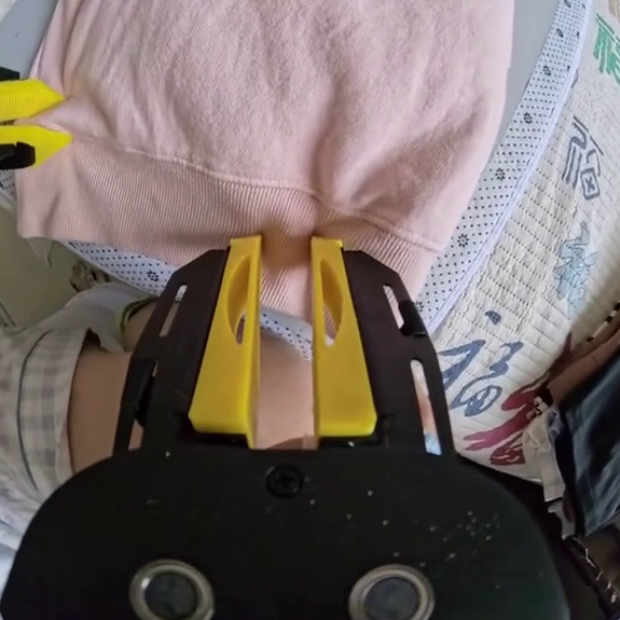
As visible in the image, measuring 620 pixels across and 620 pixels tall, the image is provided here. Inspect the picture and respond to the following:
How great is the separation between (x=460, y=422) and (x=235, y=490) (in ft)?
1.174

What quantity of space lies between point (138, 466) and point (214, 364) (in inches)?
1.21

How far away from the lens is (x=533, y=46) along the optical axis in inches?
6.42

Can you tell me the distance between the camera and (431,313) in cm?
23.1

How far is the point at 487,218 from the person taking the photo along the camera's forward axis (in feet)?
0.694

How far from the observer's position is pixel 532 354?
0.946 feet

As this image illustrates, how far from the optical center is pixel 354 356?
79 mm

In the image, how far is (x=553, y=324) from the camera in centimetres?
28.0

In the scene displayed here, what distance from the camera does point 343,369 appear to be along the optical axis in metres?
0.076

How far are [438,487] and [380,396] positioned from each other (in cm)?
2.5

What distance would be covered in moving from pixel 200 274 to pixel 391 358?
6.5 cm

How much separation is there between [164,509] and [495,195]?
0.265 metres

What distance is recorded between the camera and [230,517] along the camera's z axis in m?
0.046

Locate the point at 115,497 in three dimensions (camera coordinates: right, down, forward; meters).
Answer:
(-0.034, 0.037, 0.045)

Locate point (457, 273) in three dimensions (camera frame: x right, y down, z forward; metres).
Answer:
(0.116, -0.025, 0.223)

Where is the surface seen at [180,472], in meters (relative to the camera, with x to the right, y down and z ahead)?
(-0.023, 0.031, 0.051)

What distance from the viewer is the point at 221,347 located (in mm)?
78

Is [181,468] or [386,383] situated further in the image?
[386,383]
